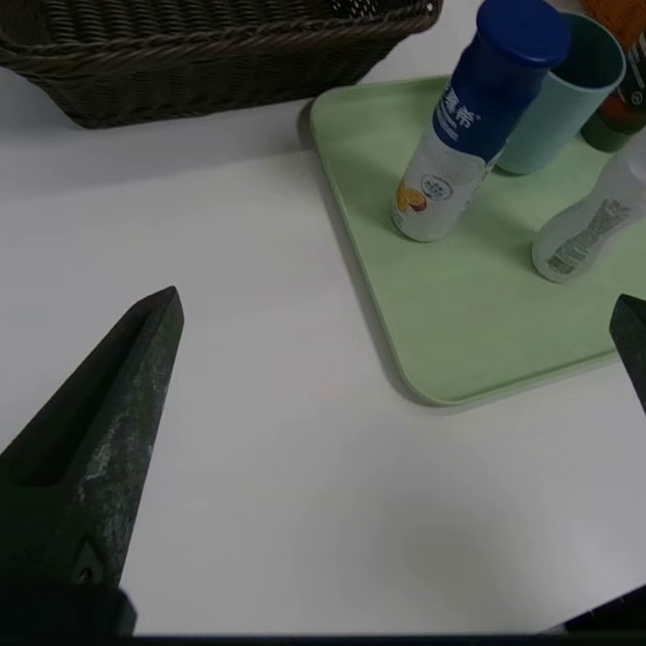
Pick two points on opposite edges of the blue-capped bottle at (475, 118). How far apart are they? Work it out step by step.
Actual size: about 4.7 cm
Endpoints: (437, 101), (513, 136)
Apparent size = sqrt((513 - 437)^2 + (136 - 101)^2) = 84 px
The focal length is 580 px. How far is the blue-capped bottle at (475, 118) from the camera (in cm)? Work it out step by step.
Distance from the camera = focal length * actual size / apparent size = 580 * 4.7 / 84 = 32.5 cm
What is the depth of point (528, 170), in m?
0.47
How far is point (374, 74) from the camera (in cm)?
49.0
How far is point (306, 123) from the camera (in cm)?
45.8
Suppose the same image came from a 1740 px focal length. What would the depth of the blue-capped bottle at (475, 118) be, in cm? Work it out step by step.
Distance from the camera = focal length * actual size / apparent size = 1740 * 4.7 / 84 = 97.4 cm
